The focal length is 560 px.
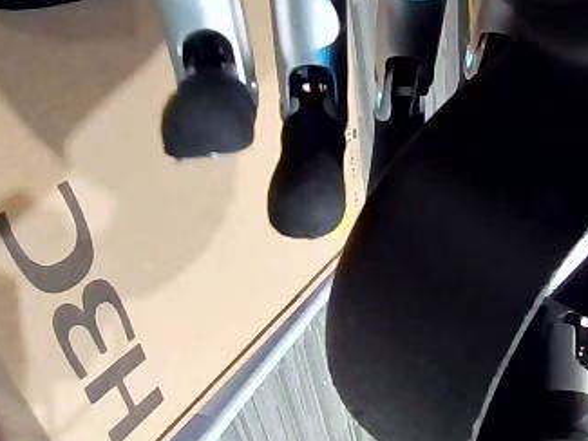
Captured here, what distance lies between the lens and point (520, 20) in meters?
0.075

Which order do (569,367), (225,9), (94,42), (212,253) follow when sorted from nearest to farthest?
(225,9) < (569,367) < (94,42) < (212,253)

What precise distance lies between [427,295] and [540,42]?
6.6cm

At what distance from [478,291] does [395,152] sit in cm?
4.5

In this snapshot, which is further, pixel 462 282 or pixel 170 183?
pixel 170 183

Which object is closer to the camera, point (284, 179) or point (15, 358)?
point (284, 179)

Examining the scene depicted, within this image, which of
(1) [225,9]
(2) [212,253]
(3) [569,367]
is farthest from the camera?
(2) [212,253]

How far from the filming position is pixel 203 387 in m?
0.369

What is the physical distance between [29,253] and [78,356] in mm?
61

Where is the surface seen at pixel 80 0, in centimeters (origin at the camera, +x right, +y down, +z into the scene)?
(-8.2, -8.6, 24.4)

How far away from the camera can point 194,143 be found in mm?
116

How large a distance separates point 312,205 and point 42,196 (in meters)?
0.183

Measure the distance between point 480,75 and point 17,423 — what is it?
0.276 metres

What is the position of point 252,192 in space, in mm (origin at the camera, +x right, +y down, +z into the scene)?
(-26, -17, 373)

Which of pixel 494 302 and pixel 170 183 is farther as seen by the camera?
pixel 170 183

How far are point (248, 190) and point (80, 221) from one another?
0.374 feet

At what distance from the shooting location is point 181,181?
32.4 cm

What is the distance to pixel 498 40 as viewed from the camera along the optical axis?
13.6cm

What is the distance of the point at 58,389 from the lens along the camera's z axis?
0.958 ft

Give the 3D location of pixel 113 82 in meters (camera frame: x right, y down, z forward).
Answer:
(-0.080, -0.062, 0.275)

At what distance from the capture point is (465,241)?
4.80 inches

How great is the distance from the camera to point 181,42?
0.114m

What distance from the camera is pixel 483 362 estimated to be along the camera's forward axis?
118 millimetres
